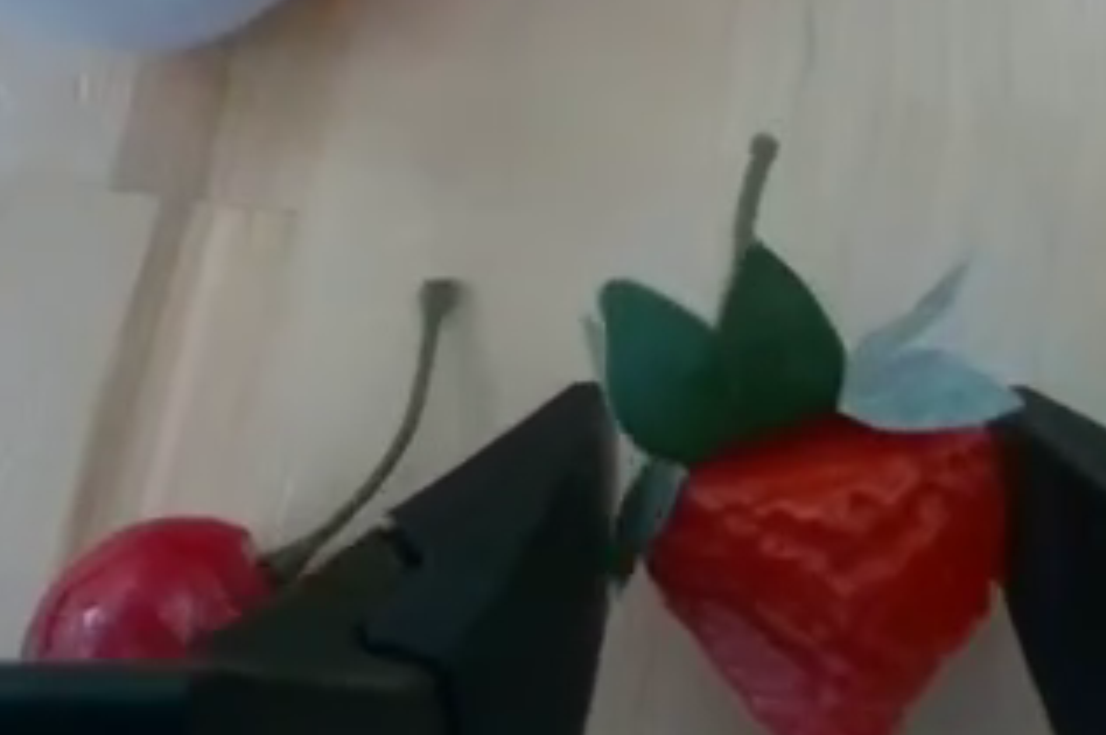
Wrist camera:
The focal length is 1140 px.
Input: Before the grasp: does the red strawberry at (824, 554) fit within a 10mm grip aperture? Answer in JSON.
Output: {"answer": false}
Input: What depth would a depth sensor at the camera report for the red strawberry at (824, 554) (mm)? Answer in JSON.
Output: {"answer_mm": 97}
